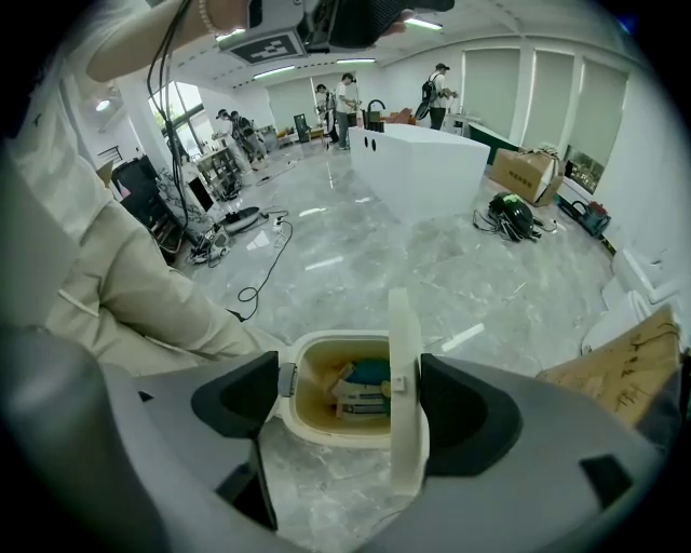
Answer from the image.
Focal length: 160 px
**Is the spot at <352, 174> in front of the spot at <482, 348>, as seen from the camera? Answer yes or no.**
No

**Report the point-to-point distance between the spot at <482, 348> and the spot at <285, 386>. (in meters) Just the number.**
0.78

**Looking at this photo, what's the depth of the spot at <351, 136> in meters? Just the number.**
1.55

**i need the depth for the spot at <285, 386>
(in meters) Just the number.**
0.26

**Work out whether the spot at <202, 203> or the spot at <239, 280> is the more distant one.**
spot at <202, 203>

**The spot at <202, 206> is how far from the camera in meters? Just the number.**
1.48

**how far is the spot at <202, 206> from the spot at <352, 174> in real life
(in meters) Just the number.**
1.87

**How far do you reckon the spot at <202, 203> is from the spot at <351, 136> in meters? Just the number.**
1.93

